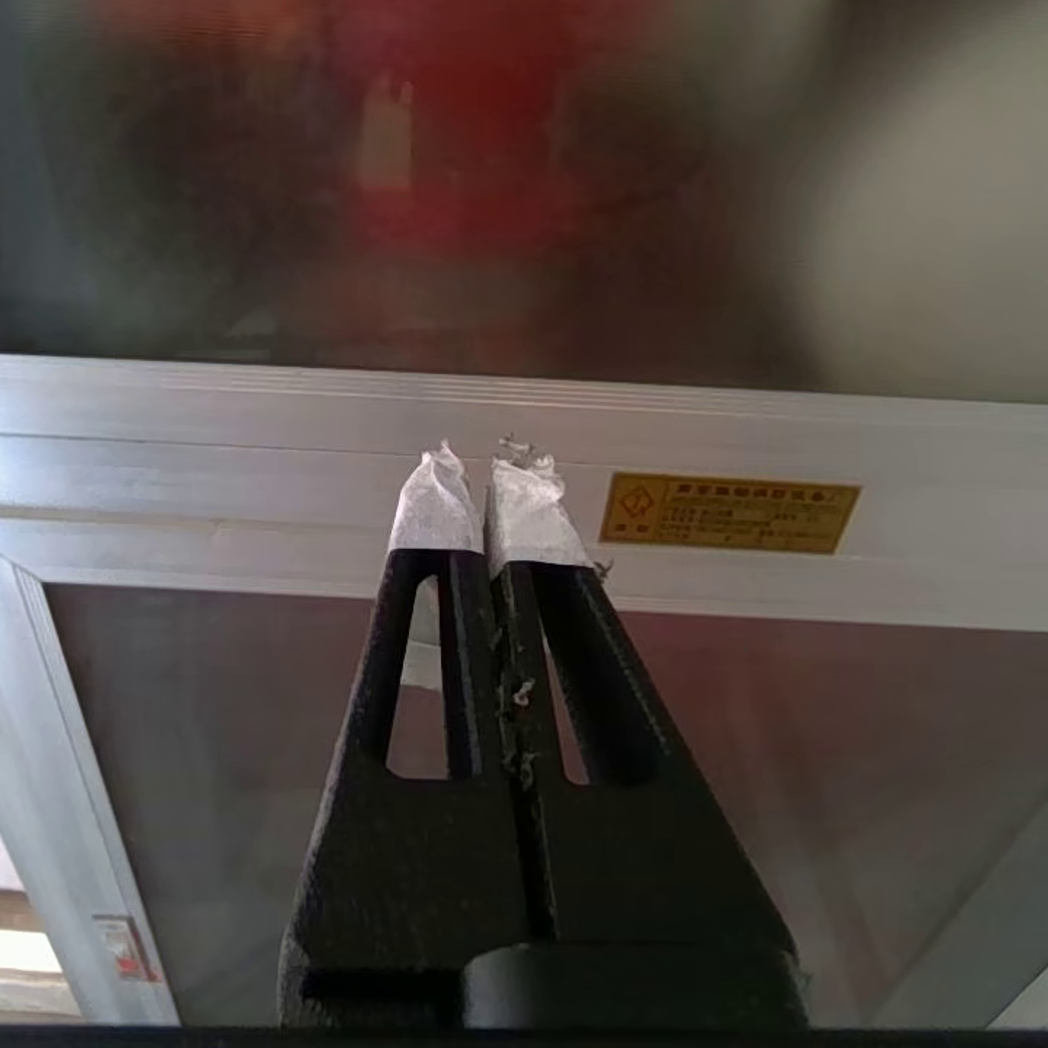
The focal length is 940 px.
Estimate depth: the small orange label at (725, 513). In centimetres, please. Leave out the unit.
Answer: 34.8
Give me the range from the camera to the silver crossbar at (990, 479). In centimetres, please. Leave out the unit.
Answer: 33.5
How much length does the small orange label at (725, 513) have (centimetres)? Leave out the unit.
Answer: 9.1
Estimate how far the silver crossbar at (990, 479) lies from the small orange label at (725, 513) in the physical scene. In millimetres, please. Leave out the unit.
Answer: 94
